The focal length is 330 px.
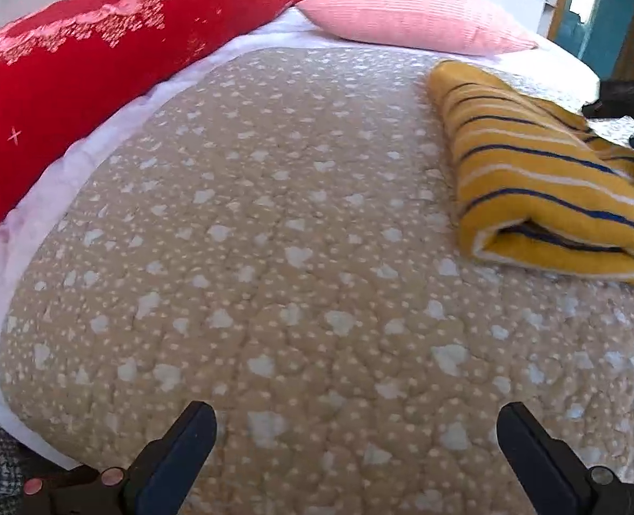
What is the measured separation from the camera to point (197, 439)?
8.8 centimetres

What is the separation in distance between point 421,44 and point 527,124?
0.438 m

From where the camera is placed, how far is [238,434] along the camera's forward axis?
13.2cm

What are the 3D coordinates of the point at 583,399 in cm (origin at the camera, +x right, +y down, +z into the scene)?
(14.5, 7.3, 12.6)

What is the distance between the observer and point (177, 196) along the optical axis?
242 mm

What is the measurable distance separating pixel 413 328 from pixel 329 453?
0.249ft

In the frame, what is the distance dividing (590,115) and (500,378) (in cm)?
25.3

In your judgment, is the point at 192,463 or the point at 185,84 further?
the point at 185,84

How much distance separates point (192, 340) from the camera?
16.1 centimetres

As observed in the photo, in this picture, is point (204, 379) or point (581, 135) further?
point (581, 135)

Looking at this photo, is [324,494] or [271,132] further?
[271,132]

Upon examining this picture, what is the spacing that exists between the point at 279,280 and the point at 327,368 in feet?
0.191

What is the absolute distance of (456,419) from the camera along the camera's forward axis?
13.1cm

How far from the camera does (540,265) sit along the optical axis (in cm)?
17.0

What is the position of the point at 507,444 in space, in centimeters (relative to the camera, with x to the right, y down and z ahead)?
(6.0, 5.8, 8.1)

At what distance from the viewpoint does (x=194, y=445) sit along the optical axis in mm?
86

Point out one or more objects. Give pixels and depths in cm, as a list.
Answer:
- folded yellow garment (549, 186): 15.7 cm

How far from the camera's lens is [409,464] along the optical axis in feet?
0.397
